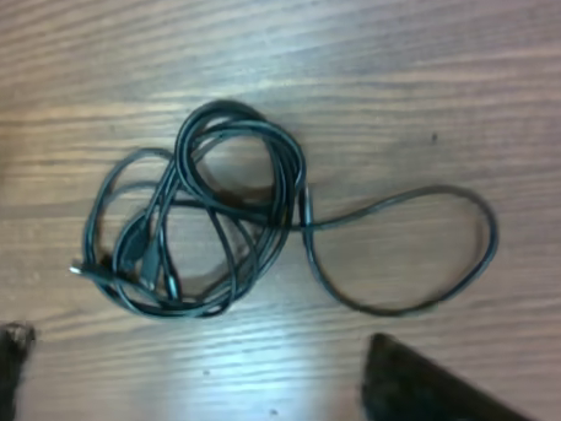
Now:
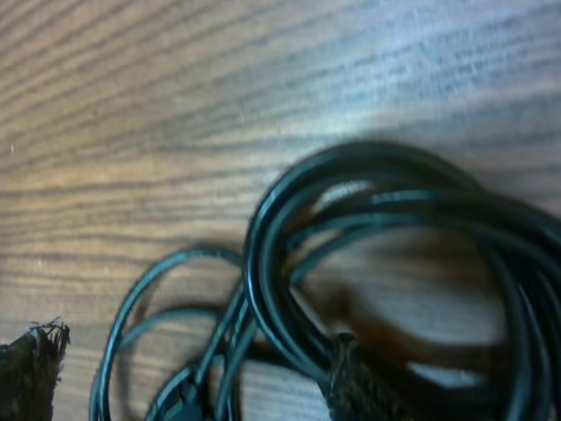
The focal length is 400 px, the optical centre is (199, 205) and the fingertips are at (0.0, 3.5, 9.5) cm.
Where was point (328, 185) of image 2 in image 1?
[210, 118]
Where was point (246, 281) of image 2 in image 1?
[176, 159]
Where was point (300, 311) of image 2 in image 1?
[198, 175]
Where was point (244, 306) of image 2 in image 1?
[173, 173]
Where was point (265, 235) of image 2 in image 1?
[183, 139]
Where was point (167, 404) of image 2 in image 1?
[129, 233]
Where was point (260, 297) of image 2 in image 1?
[182, 166]
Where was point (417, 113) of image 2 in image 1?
[246, 89]
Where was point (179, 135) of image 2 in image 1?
[135, 92]
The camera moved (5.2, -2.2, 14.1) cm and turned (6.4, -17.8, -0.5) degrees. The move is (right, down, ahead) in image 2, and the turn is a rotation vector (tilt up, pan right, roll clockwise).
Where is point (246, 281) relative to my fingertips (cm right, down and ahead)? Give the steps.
Same point in image 1: (176, 159)
Lens distortion: small
Without the rotation = (176, 159) rotated by (-6.4, 17.8, 0.5) degrees = (303, 204)
Shift in y = 204 − 281 = -77 px
Pixels from centre = 204 − 205 = -1 px
Depth = (focal length × move down − pixels from centre × move ahead) ÷ shift = (400 × (-2.2) − (-1) × 14.1) ÷ (-77) = (-880 − (-14.1)) ÷ (-77) = -865.9 ÷ (-77) = 11.2 cm
Right of the camera = (x − centre x) × depth ÷ focal length = (246 − 199) × 11.2 ÷ 400 = 1.3 cm
Down from the camera = (y − centre y) × depth ÷ focal length = (281 − 205) × 11.2 ÷ 400 = 2.1 cm
From the fingertips = (right, down, depth) − fingertips = (1.3, 2.1, 11.2) − (0.0, 3.5, 9.5) = (1.3, -1.4, 1.7) cm
Would the fingertips close on that exact spot? no
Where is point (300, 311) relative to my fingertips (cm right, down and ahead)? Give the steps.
Same point in image 1: (198, 175)
Lens distortion: small
Without the rotation = (198, 175) rotated by (-6.4, 17.8, 0.5) degrees = (326, 220)
Shift in y = 220 − 311 = -91 px
Pixels from centre = 220 − 205 = 15 px
Depth = (focal length × move down − pixels from centre × move ahead) ÷ shift = (400 × (-2.2) − 15 × 14.1) ÷ (-91) = (-880 − 211.5) ÷ (-91) = -1091.5 ÷ (-91) = 12.0 cm
Right of the camera = (x − centre x) × depth ÷ focal length = (300 − 199) × 12.0 ÷ 400 = 3.0 cm
Down from the camera = (y − centre y) × depth ÷ focal length = (311 − 205) × 12.0 ÷ 400 = 3.2 cm
From the fingertips = (right, down, depth) − fingertips = (3.0, 3.2, 12.0) − (0.0, 3.5, 9.5) = (3.0, -0.3, 2.5) cm
Would the fingertips close on that exact spot? no
